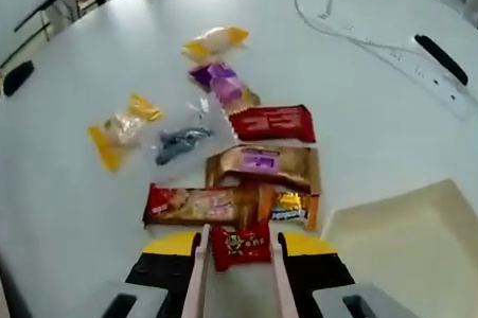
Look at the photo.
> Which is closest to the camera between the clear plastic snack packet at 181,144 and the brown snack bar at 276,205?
The brown snack bar.
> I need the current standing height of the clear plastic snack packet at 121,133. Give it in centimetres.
Roughly 1.8 cm.
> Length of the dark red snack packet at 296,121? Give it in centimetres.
Roughly 6.9 cm.
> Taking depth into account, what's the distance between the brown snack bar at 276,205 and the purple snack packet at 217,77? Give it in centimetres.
Roughly 12.4 cm.
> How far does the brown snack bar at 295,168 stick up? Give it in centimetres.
Roughly 1.8 cm.
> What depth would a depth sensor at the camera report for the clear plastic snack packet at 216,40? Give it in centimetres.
Roughly 24.5 cm.
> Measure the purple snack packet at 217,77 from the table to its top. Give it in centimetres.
Roughly 2.2 cm.
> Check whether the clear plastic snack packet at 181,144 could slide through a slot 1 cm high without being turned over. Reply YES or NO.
NO.
